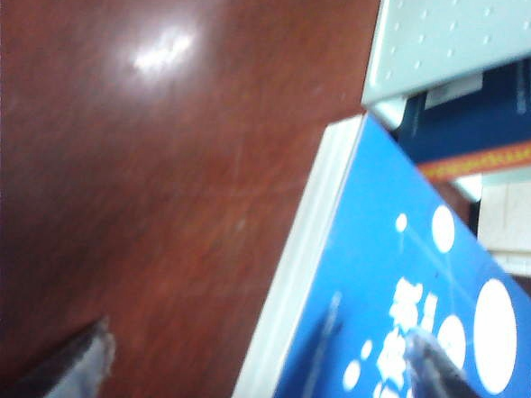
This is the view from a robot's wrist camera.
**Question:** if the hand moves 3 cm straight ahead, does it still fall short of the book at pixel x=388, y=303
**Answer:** Yes.

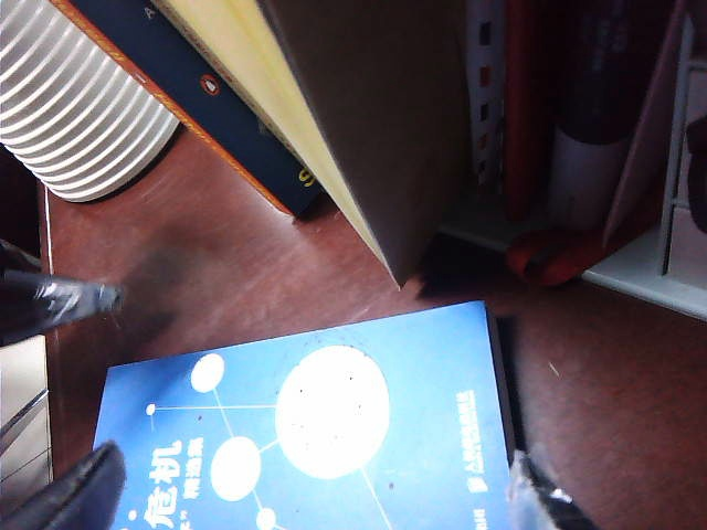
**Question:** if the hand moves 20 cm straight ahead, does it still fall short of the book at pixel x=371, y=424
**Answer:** No.

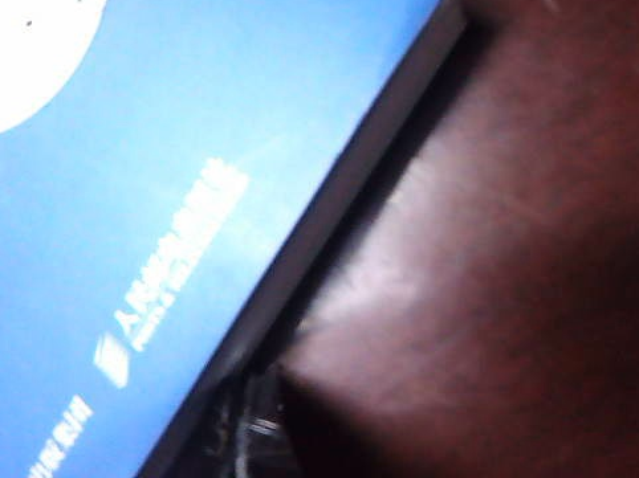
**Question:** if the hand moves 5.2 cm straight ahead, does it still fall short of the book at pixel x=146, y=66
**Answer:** No.

